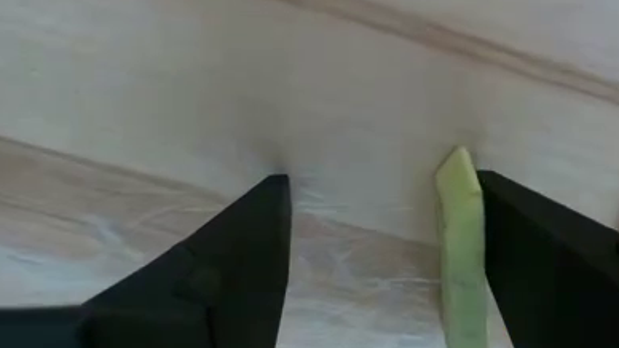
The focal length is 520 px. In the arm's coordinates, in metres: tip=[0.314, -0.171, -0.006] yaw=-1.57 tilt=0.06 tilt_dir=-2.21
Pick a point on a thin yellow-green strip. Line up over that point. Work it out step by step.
Thin yellow-green strip: at (458, 254)
Spot straight below the gripper: (375, 187)
Gap right in the picture: about 0.015 m
Gap up in the picture: about -0.009 m
Picture right, in the arm's axes = (cos(yaw), sin(yaw)) = (cos(-1.57), sin(-1.57)) = (0.001, -1.000)
Picture up, in the arm's axes = (-sin(yaw), cos(yaw)) = (1.000, 0.001)
Move = gap right * picture right + gap up * picture up = 0.015 * (0.001, -1.000) + (-0.009) * (1.000, 0.001) = (-0.009, -0.015) m
Target = tip + move = (0.314, -0.171) + (-0.009, -0.015) = (0.305, -0.186) m
Length of the move = sqrt((-0.009)^2 + (-0.015)^2) = 0.017 m
Lined up already (within 0.02 m)? 0.017 < 0.02, so yes
